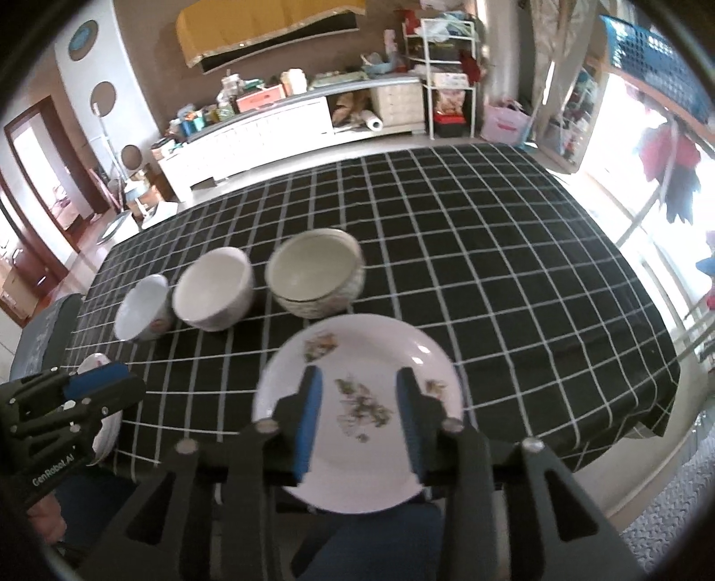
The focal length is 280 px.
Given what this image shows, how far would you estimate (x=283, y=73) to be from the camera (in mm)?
1104

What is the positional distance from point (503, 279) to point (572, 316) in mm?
101

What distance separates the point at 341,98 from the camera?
4.635 feet

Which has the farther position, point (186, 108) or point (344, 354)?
point (186, 108)

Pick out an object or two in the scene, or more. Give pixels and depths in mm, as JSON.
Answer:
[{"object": "white bowl", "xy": [213, 290], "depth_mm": 322}, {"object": "counter", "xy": [514, 250], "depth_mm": 322}, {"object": "small bowl", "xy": [142, 308], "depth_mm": 329}, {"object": "leaf-print plate", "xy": [358, 411], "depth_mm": 235}, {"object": "patterned bowl", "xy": [315, 279], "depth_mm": 300}]

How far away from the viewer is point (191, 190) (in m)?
1.550

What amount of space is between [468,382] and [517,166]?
472 millimetres

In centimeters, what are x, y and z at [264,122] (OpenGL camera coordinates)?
(-54.8, 105.6, -127.8)

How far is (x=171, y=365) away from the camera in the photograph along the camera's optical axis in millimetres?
299

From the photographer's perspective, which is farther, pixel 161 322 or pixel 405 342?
pixel 161 322

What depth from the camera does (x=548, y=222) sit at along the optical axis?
343 millimetres

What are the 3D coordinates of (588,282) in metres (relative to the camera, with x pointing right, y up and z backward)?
(0.311, 0.028, -0.270)

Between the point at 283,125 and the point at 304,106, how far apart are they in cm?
16.5

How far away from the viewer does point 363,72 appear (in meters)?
1.196

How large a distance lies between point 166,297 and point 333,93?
152.1cm

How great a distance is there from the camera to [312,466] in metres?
0.206

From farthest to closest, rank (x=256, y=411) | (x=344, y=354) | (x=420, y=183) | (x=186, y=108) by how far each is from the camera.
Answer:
(x=186, y=108), (x=420, y=183), (x=344, y=354), (x=256, y=411)

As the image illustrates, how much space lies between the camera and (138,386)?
13.0 cm
